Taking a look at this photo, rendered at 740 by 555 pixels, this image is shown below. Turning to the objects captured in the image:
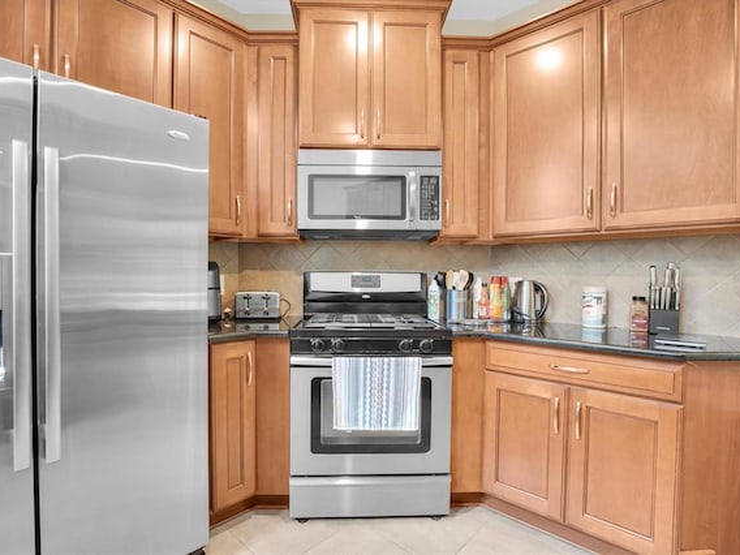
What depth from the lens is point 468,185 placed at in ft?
7.34

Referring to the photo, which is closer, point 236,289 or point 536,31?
point 536,31

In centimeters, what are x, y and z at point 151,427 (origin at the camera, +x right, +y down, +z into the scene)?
(-79, 54, 145)

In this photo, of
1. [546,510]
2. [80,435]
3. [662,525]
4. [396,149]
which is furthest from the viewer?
[396,149]

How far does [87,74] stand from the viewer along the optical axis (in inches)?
62.2

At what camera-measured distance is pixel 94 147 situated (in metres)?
1.28

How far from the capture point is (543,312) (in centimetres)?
234

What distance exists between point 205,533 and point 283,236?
1.40 metres

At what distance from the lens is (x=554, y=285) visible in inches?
93.2

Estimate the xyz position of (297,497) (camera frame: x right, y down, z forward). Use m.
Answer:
(-0.34, 1.02, 1.88)

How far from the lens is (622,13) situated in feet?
6.00

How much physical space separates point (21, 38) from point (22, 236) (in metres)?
0.83

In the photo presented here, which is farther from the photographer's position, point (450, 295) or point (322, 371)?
point (450, 295)

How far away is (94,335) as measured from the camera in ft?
4.24

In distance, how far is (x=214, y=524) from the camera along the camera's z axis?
73.1 inches

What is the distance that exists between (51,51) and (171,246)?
859mm

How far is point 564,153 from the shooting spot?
78.5 inches

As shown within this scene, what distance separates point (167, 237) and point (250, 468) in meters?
1.16

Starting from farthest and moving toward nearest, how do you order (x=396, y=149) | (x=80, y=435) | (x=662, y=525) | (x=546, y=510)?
(x=396, y=149) → (x=546, y=510) → (x=662, y=525) → (x=80, y=435)

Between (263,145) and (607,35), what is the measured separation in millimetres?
1719

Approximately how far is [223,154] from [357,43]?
89cm

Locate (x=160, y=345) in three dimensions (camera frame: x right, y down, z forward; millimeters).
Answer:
(-760, 249, 1465)

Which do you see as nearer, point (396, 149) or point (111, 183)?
point (111, 183)
